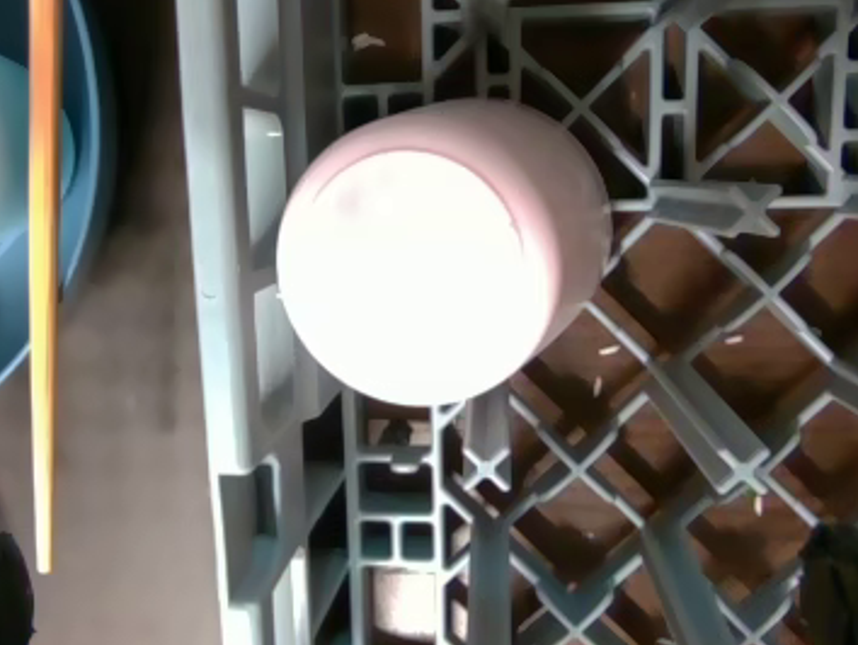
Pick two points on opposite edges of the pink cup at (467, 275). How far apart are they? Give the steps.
Physical size: about 5.5 cm
Edges: (348, 133), (533, 355)
Size in pixels = sqrt((533 - 348)^2 + (355 - 133)^2) = 289 px
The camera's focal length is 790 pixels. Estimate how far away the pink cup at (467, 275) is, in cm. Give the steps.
Depth = focal length * physical size / size in pixels = 790 * 5.5 / 289 = 15.0 cm
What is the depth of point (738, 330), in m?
0.244
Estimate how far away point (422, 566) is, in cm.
25.9
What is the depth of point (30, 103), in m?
0.222
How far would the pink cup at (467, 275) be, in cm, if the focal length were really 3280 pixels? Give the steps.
Depth = focal length * physical size / size in pixels = 3280 * 5.5 / 289 = 62.4 cm
